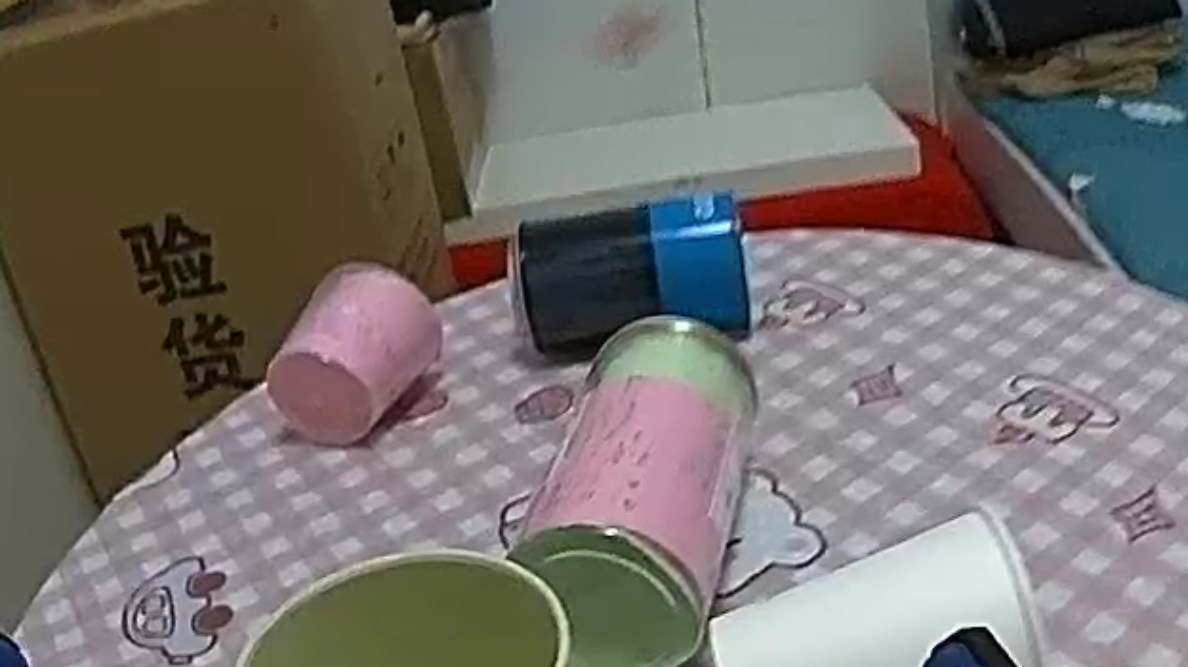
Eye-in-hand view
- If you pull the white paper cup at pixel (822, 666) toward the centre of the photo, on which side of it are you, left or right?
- left
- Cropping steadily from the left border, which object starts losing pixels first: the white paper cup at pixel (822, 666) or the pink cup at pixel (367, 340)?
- the pink cup
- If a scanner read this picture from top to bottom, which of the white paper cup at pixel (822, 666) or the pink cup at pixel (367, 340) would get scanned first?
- the pink cup
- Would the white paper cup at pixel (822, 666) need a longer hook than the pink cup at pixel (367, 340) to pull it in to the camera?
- no
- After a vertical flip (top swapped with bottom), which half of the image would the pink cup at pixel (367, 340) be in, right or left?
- left
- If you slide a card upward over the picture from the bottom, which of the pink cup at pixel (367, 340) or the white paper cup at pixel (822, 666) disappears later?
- the pink cup
